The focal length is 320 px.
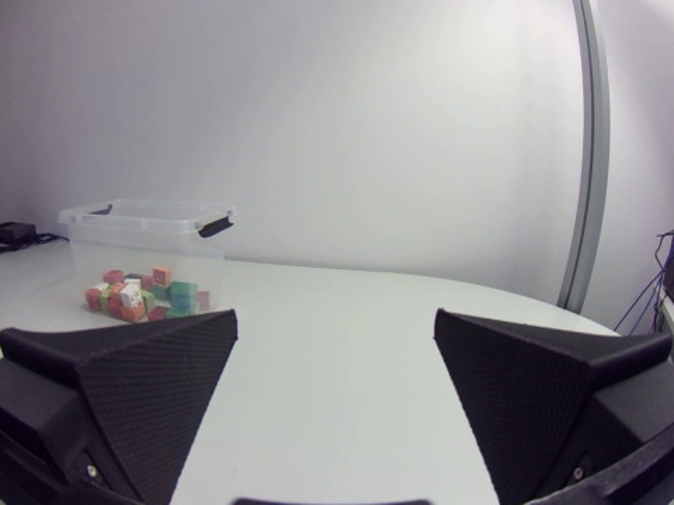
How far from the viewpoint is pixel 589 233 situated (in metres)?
0.545

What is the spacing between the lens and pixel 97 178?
773mm

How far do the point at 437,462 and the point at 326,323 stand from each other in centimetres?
31.1

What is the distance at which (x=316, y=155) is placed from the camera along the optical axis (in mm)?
751

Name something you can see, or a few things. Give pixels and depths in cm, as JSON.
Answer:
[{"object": "container", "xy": [143, 226], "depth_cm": 36.0}]

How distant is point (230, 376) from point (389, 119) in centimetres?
65.4

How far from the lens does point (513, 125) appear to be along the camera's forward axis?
0.714m

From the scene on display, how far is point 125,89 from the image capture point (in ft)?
2.294

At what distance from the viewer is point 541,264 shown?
0.812 m

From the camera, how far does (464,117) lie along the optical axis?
715mm

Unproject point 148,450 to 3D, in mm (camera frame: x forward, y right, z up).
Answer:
(51, -41, -44)

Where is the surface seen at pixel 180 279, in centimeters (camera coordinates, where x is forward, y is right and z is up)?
(39.7, -21.2, -3.9)

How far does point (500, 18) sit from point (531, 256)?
696 mm

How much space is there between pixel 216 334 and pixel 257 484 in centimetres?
21.7

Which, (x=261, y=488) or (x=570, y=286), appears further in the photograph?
(x=570, y=286)

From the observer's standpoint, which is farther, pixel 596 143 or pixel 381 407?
pixel 596 143

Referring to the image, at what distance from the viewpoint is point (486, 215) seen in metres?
0.781

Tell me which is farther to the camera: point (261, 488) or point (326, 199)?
point (326, 199)
